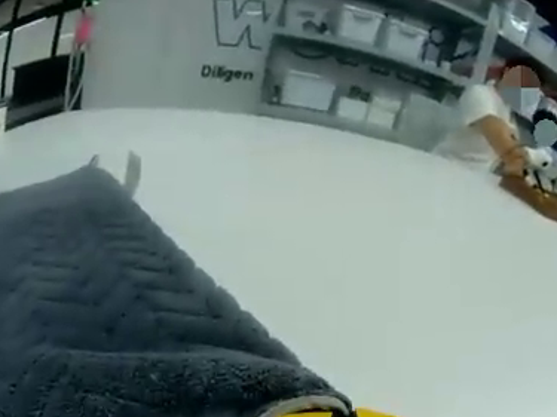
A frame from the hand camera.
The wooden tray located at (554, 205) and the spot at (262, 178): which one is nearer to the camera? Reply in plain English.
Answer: Measured from the camera, the closer of the wooden tray located at (554, 205) and the spot at (262, 178) is the spot at (262, 178).
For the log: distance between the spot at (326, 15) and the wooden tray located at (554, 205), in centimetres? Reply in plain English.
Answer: The distance of the spot at (326, 15) from the wooden tray located at (554, 205) is about 202.1 centimetres.
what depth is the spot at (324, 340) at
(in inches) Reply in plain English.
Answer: From the lens, the spot at (324, 340) is about 6.5 inches away.
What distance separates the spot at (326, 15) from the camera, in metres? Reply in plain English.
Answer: Measured from the camera, the spot at (326, 15) is 2.007 metres away.
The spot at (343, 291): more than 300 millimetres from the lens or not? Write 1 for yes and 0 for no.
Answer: 0
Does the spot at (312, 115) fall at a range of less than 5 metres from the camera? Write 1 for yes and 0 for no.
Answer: 1
